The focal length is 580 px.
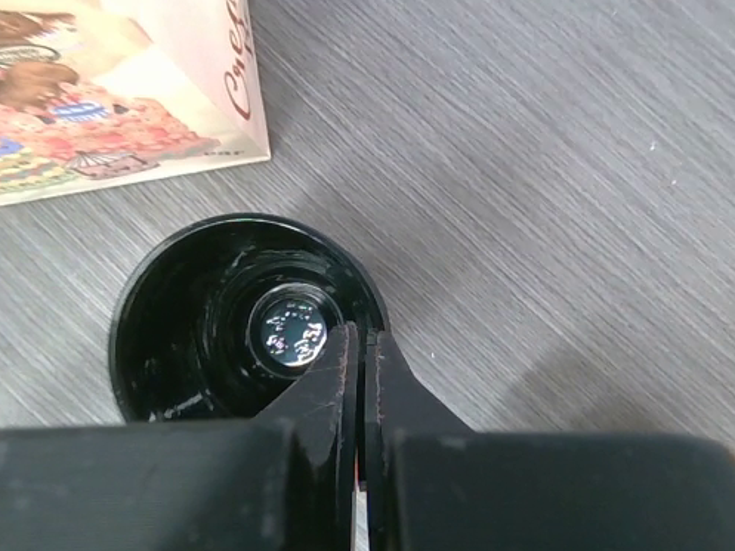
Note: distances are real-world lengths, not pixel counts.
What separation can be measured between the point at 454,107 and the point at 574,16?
7.9 cm

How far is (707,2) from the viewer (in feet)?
0.977

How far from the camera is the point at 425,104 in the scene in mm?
307

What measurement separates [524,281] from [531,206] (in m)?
0.040

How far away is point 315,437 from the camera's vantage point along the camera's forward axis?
79 mm

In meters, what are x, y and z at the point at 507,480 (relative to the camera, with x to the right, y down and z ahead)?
(0.008, 0.012, 0.033)

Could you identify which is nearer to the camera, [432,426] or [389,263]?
[432,426]

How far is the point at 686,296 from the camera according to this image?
0.973ft

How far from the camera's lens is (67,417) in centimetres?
31.8

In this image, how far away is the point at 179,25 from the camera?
19.5cm

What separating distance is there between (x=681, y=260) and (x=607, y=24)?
0.428 feet

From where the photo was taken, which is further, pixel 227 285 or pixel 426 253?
pixel 426 253

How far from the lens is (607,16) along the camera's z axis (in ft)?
0.988

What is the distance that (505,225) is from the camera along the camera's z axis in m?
0.303

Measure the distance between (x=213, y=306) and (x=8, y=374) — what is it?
0.562ft

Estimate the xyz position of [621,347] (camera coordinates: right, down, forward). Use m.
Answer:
(0.132, 0.038, 0.298)

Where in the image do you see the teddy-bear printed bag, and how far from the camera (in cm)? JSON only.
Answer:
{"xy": [65, 83], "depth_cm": 19.1}
